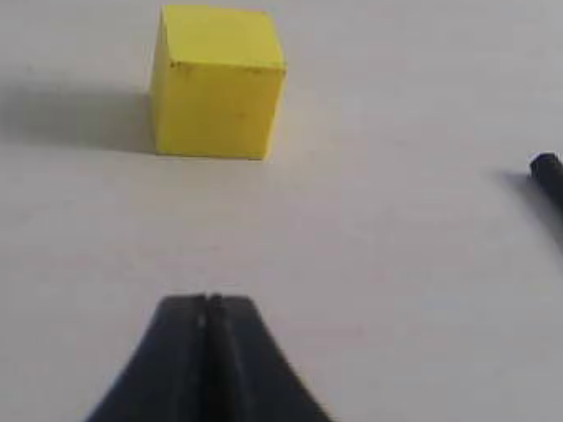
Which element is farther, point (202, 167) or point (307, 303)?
point (202, 167)

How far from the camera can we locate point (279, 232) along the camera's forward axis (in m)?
0.401

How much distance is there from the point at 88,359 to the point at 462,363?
15.7cm

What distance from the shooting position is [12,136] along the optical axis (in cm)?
41.8

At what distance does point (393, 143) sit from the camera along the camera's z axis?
0.481m

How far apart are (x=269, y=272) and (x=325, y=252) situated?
0.033 metres

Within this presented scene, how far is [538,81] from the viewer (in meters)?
0.570

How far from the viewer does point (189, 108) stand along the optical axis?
1.349 feet

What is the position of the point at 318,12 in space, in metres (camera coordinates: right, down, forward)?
(0.028, -0.147, 0.596)

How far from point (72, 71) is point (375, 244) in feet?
0.682

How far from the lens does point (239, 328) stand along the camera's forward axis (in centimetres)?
10.5

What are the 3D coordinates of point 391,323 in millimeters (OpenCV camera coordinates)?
(48, 49, 371)

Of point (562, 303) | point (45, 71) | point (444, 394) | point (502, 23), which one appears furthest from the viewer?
point (502, 23)

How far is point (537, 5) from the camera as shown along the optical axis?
67.3 centimetres

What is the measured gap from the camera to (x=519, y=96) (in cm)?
55.1

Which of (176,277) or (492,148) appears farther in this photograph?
(492,148)

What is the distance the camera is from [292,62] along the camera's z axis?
0.532 m

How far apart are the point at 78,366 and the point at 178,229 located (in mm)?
92

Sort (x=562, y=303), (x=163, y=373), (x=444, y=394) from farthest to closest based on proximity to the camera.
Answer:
(x=562, y=303)
(x=444, y=394)
(x=163, y=373)

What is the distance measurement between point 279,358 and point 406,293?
0.965 ft

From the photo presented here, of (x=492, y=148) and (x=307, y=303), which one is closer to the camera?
(x=307, y=303)

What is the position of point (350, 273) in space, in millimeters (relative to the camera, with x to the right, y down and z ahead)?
(32, 29, 389)

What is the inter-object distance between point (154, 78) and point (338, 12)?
0.675 feet
